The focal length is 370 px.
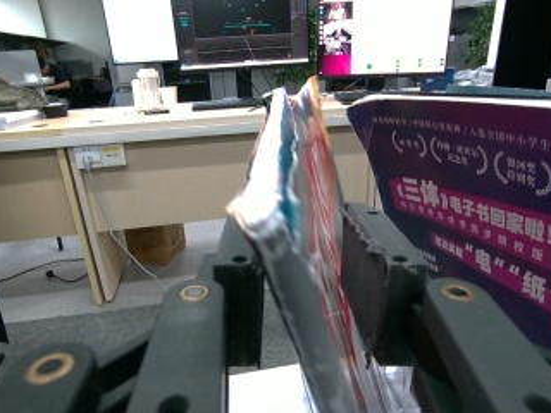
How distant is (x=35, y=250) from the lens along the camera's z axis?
6.563 feet

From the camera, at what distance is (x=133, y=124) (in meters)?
1.31

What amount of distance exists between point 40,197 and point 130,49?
2976 mm

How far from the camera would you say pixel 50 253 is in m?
1.95

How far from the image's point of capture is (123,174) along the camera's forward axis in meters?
1.36

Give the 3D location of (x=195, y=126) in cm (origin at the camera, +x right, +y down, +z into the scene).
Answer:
(-28.6, -28.6, 132.9)

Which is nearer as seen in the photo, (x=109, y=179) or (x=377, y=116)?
(x=377, y=116)

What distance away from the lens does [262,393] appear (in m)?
0.34

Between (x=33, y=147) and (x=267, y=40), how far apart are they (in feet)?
3.39

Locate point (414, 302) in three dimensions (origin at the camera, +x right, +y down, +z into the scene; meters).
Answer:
(0.029, 0.020, 0.077)

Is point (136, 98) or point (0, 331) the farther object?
point (136, 98)

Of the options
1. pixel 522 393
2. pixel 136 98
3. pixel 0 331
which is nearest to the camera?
pixel 522 393

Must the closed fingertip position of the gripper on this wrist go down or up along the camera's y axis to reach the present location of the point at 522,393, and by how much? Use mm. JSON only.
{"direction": "down", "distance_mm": 17}

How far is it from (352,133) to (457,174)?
4.387ft

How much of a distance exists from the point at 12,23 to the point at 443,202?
6002 millimetres

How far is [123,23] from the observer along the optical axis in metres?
3.71

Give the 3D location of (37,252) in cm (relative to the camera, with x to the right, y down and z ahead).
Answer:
(-128.9, 24.7, 198.6)

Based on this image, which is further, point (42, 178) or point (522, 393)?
point (42, 178)

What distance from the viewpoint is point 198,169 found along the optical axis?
4.622 ft

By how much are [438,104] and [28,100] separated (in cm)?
172.5

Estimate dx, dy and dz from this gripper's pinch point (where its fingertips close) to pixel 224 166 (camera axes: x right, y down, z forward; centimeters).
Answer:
(-20.4, -16.1, 131.1)

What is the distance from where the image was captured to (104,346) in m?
1.31

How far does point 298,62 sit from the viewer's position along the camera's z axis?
171.0 cm

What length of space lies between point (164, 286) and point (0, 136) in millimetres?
833

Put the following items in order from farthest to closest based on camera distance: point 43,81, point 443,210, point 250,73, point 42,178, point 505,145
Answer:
point 43,81 → point 250,73 → point 42,178 → point 443,210 → point 505,145

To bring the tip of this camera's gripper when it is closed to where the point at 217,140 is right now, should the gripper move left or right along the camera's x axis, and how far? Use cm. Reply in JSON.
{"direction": "left", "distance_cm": 22.3}

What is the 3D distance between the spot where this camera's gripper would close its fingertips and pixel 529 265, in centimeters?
10.8
